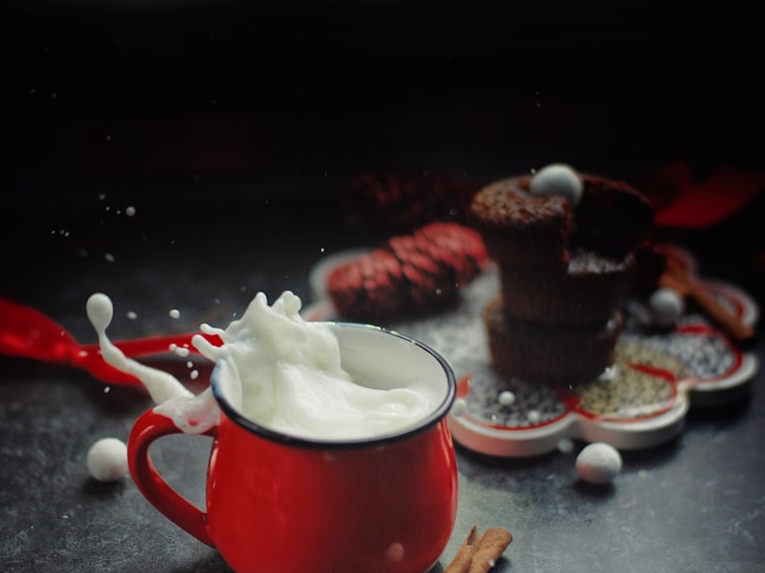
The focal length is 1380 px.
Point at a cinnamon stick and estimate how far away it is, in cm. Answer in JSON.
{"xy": [706, 302], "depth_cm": 65.0}
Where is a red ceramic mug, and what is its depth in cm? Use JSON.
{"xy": [323, 486], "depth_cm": 44.8}
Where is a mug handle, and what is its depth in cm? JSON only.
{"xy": [155, 480], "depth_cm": 48.2}
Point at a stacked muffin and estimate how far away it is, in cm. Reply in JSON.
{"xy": [559, 270], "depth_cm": 56.9}
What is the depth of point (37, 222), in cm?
75.6
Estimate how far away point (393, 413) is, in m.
0.47
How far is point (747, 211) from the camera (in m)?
0.74
